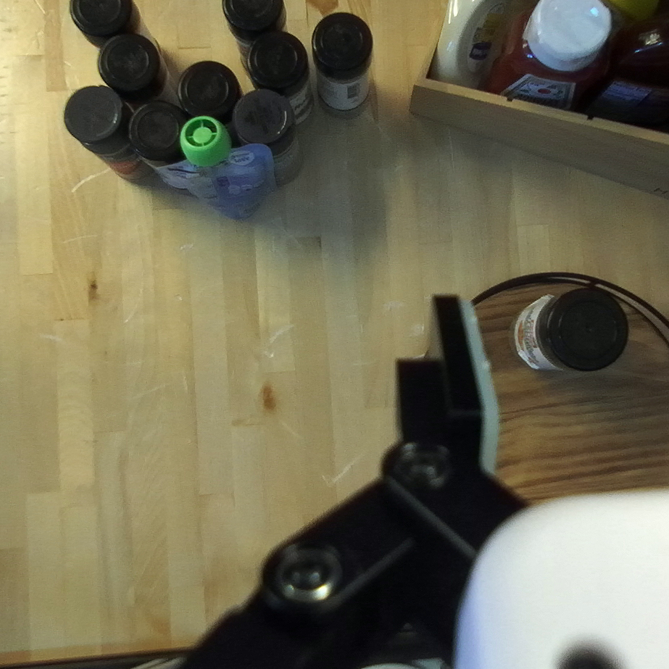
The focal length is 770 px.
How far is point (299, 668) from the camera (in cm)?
8.7
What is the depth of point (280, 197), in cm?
65.1
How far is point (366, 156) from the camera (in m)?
0.66
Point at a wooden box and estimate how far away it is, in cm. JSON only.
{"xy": [659, 162], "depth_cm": 58.9}
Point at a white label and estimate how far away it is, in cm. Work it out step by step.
Pixel: (548, 92)
Opposite edges: (510, 85), (573, 96)
Size in pixels = sqrt((573 - 510)**2 + (96 - 85)**2) = 64 px
Actual size ~ 4.9 cm
Depth = focal length * actual size / size in pixels = 770 * 4.9 / 64 = 59.0 cm
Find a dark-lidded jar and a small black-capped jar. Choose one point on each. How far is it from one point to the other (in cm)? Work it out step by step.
Dark-lidded jar: at (341, 32), depth ~ 55.5 cm
Small black-capped jar: at (254, 2), depth ~ 55.5 cm
Offset across the image ~ 6.7 cm
Depth offset = 55.5 - 55.5 = 0.0 cm
Total distance = sqrt(offset across the image**2 + depth offset**2) = sqrt(6.7**2 + 0.0**2) = 6.7 cm
